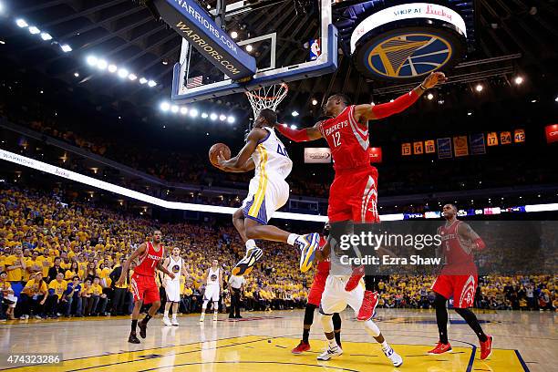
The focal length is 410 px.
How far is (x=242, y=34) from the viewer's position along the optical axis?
12.2 metres

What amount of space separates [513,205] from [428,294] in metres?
9.65

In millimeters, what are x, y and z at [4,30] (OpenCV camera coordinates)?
(-11521, -6515, 17250)

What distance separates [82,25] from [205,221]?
58.4 ft

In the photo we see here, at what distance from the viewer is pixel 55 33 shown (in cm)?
1631

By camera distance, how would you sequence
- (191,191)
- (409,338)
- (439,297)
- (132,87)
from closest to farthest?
(439,297)
(409,338)
(132,87)
(191,191)

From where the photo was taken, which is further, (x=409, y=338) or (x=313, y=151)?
(x=313, y=151)

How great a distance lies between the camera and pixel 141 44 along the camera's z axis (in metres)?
17.3

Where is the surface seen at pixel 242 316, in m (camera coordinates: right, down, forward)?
(-1.29, 4.68, 14.72)

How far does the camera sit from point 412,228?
1284 inches

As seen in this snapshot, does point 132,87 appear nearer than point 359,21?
No

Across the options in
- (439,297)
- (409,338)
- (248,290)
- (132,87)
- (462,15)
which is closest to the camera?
(439,297)

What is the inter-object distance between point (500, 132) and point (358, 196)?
28540mm

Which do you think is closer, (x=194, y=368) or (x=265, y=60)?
(x=194, y=368)

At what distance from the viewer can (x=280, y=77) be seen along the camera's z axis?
650cm

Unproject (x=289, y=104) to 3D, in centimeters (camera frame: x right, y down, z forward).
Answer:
(60, -471, 2373)

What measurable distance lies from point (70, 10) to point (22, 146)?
864 centimetres

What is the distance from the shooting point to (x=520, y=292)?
21953 millimetres

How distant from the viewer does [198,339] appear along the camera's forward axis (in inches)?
290

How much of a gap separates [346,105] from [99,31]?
15.6 metres

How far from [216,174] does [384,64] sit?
2160cm

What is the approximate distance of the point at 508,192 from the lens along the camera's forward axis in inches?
1121

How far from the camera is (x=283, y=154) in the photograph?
4605 mm
